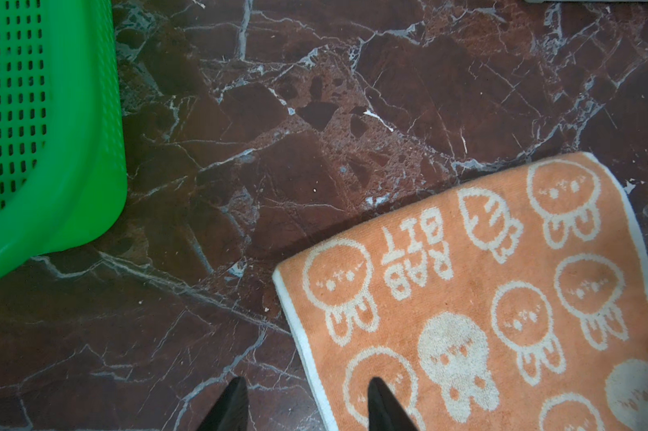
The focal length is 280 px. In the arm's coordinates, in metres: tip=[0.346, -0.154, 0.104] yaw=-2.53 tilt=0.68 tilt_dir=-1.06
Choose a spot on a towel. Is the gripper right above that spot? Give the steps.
Towel: pixel (485, 297)
Spot straight below the gripper: (294, 349)
Offset right in the picture ≈ 0.139 m
Offset up in the picture ≈ 0.032 m
Picture right, in the arm's axes = (cos(yaw), sin(yaw)) = (cos(-2.53), sin(-2.53)) = (-0.819, -0.574)
Picture up, in the arm's axes = (-sin(yaw), cos(yaw)) = (0.574, -0.819)
Move = offset right · picture right + offset up · picture up = 0.139 · (-0.819, -0.574) + 0.032 · (0.574, -0.819) = (-0.095, -0.106) m
Goal = tip + move = (0.346, -0.154) + (-0.095, -0.106) = (0.251, -0.260) m
Length of the move = √((-0.095)² + (-0.106)²) = 0.142 m
Lined up (within 0.02 m)? 0.142 ≥ 0.02, so no
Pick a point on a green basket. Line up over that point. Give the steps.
Green basket: pixel (42, 206)
Spot straight below the gripper: (294, 349)
Offset right in the picture ≈ -0.092 m
Offset up in the picture ≈ 0.060 m
Picture right, in the arm's axes = (cos(yaw), sin(yaw)) = (cos(-2.53), sin(-2.53)) = (-0.819, -0.574)
Picture up, in the arm's axes = (-sin(yaw), cos(yaw)) = (0.574, -0.819)
Move = offset right · picture right + offset up · picture up = -0.092 · (-0.819, -0.574) + 0.060 · (0.574, -0.819) = (0.110, 0.004) m
Goal = tip + move = (0.346, -0.154) + (0.110, 0.004) = (0.456, -0.150) m
Length of the move = √(0.110² + 0.004²) = 0.110 m
Lined up before moving (within 0.02 m)? 0.110 ≥ 0.02, so no
